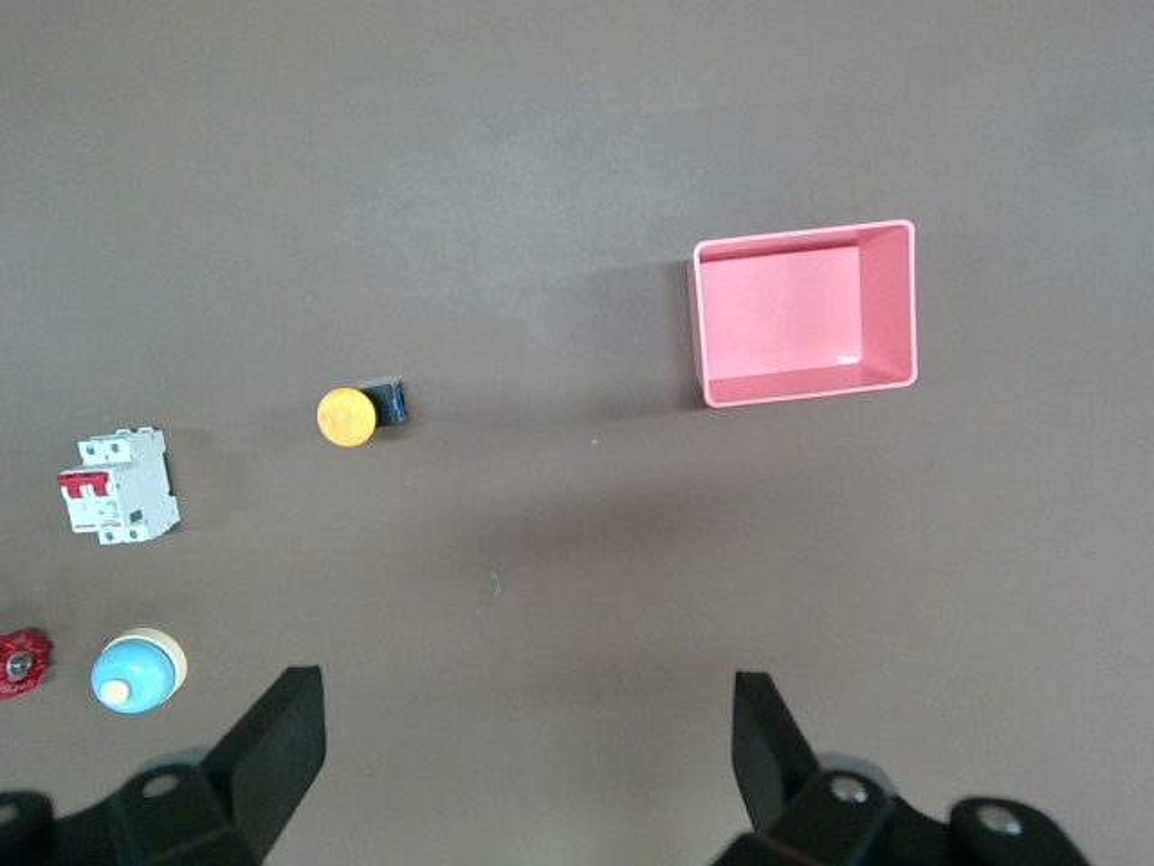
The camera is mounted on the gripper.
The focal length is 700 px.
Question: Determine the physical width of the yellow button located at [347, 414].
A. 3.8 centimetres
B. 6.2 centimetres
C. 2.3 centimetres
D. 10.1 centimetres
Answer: A

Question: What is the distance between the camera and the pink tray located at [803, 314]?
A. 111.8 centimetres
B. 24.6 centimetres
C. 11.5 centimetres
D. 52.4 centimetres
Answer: D

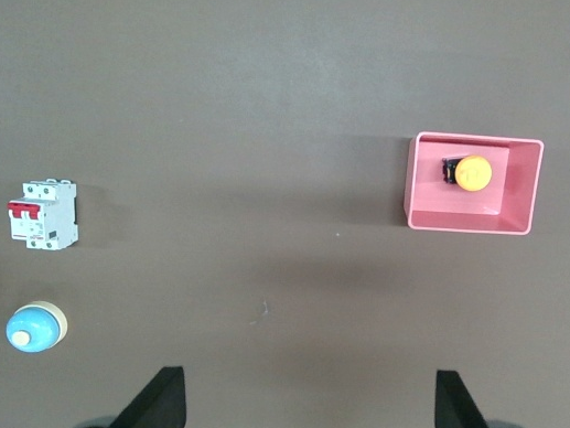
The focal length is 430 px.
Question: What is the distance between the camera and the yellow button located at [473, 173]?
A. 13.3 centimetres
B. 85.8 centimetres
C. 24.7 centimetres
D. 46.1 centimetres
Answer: D

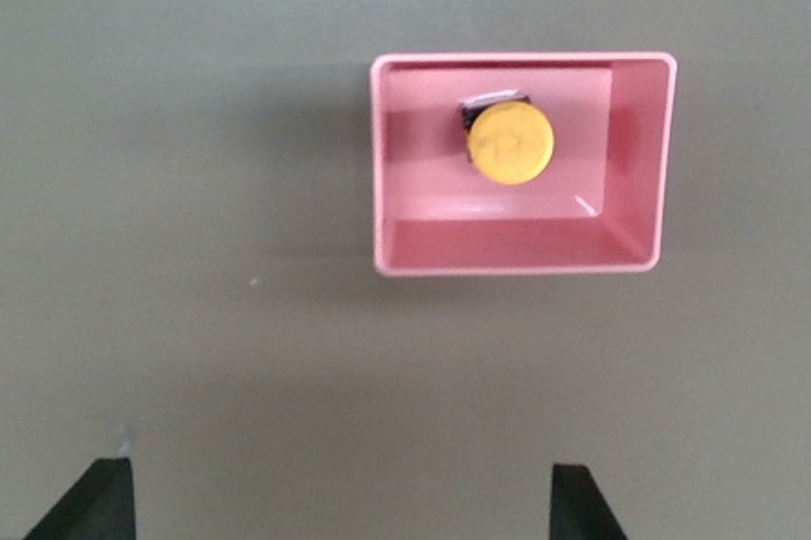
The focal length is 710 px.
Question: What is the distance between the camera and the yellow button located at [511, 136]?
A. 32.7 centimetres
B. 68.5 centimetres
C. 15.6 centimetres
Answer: A

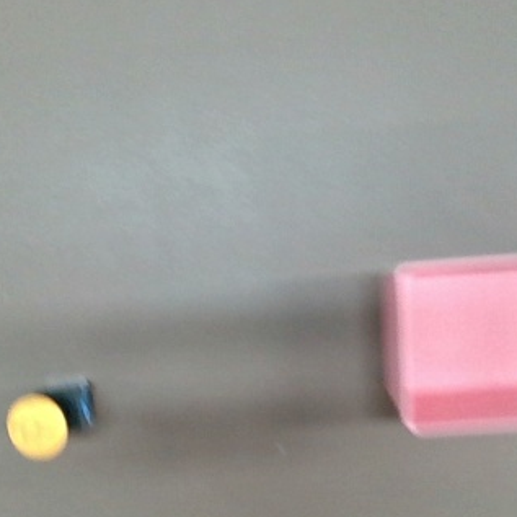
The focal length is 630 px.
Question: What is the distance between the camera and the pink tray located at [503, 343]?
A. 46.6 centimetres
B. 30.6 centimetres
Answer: A

